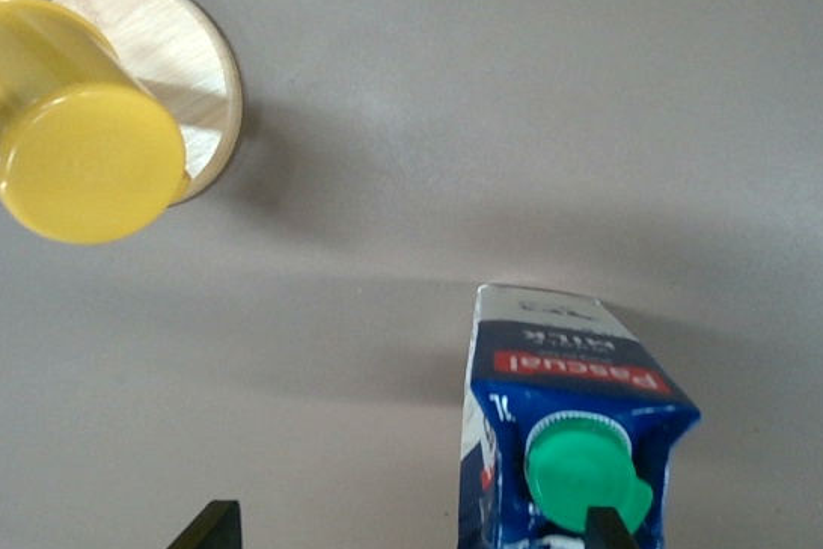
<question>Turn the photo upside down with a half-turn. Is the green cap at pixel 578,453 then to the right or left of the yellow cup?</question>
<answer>left</answer>
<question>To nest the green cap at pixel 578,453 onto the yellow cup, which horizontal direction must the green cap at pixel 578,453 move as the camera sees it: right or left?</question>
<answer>left</answer>
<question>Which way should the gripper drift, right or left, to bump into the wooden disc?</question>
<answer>left</answer>
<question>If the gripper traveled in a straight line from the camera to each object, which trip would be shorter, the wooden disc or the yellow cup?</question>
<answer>the yellow cup</answer>
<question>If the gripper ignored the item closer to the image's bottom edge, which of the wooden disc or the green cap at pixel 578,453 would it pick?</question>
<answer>the wooden disc</answer>
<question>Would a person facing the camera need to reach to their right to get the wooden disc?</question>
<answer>yes</answer>
